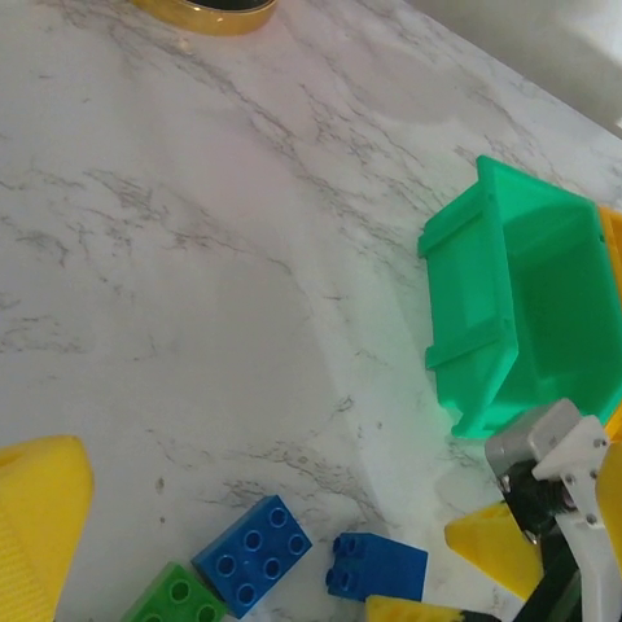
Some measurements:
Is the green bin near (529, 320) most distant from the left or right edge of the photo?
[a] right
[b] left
[b]

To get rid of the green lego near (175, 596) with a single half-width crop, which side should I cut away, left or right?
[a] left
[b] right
[a]

